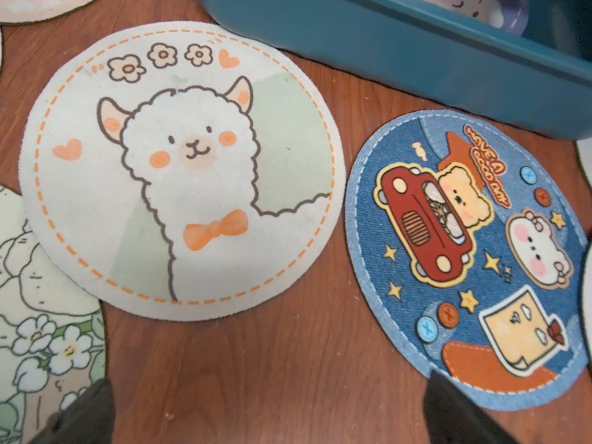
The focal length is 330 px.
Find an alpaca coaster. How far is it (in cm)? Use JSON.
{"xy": [183, 164], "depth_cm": 18.3}
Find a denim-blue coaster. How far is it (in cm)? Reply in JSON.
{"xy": [466, 235], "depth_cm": 21.0}
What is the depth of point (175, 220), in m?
0.172
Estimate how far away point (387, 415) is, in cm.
16.4
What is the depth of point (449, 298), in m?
0.192
